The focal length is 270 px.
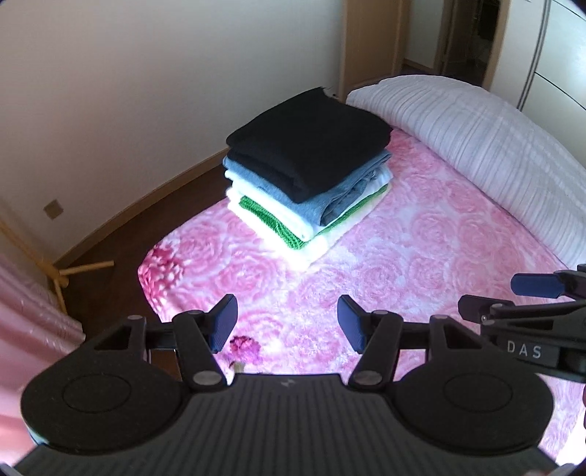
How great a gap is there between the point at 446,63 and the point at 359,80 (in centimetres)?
176.2

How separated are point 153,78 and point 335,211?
3.525 ft

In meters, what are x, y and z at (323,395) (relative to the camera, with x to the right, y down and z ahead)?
(0.008, 0.037, 0.054)

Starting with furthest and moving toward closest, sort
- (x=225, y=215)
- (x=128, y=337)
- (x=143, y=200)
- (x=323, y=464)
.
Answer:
(x=143, y=200), (x=225, y=215), (x=128, y=337), (x=323, y=464)

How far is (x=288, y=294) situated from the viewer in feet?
1.623

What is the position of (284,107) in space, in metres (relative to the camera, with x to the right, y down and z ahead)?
(-0.006, -0.250, 0.504)

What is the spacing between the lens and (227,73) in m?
1.198

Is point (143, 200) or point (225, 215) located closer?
point (225, 215)

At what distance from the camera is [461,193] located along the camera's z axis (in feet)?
2.093

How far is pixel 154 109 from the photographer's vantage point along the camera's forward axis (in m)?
1.076

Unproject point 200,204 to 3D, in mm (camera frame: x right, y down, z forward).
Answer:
(-457, -152, 1375)

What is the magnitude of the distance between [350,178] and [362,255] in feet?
0.587

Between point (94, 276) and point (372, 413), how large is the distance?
4.837ft

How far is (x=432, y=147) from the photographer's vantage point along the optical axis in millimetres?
723

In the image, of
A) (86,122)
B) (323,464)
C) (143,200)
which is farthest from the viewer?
(143,200)

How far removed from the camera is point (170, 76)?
101.6 centimetres

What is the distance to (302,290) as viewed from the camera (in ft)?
1.644

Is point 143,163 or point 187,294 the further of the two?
point 143,163

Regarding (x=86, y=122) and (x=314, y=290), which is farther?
(x=86, y=122)

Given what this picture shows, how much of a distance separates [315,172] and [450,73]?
3440 mm

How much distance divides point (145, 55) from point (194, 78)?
292 mm

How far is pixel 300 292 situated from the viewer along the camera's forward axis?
49.8 centimetres

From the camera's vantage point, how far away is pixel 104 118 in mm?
918
